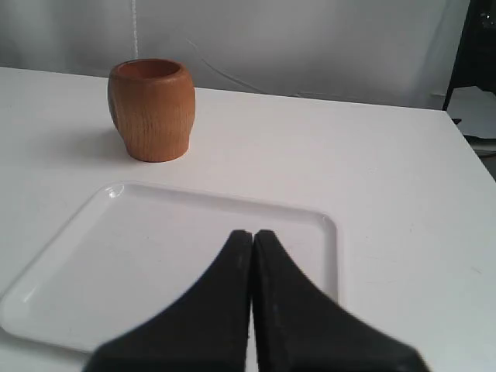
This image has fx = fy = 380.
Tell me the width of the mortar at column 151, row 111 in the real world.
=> Approx. 10.2 centimeters.
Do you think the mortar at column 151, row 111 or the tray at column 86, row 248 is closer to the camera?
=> The tray.
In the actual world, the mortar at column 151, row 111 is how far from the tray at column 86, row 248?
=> Approx. 16.6 centimeters.
